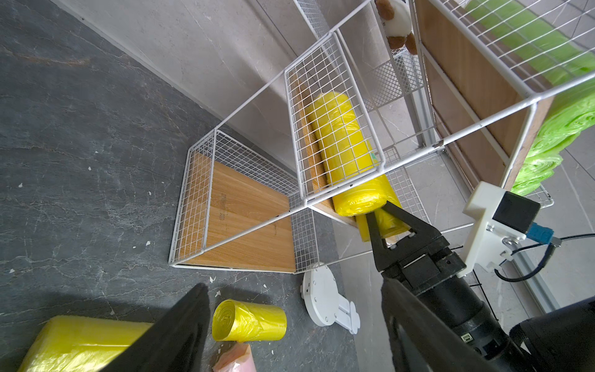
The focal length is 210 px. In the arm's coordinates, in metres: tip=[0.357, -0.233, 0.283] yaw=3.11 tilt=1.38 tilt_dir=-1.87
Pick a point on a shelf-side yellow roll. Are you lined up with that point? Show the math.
Shelf-side yellow roll: pixel (391, 226)
Spot straight below the gripper: (102, 346)
Offset right in the picture ≈ 0.123 m
Offset up in the picture ≈ 0.085 m
Picture right, in the arm's axes = (cos(yaw), sin(yaw)) = (cos(3.11), sin(3.11)) = (-1.000, 0.032)
Picture up, in the arm's axes = (-sin(yaw), cos(yaw)) = (-0.032, -1.000)
Move = offset right · picture right + offset up · picture up = 0.123 · (-1.000, 0.032) + 0.085 · (-0.032, -1.000) = (-0.126, -0.081) m
New position = tip + move = (0.357, -0.233) + (-0.126, -0.081) = (0.231, -0.314) m
Length of the move = √((-0.126)² + (-0.081)²) = 0.150 m
Lined up (within 0.02 m)? 0.150 ≥ 0.02, so no
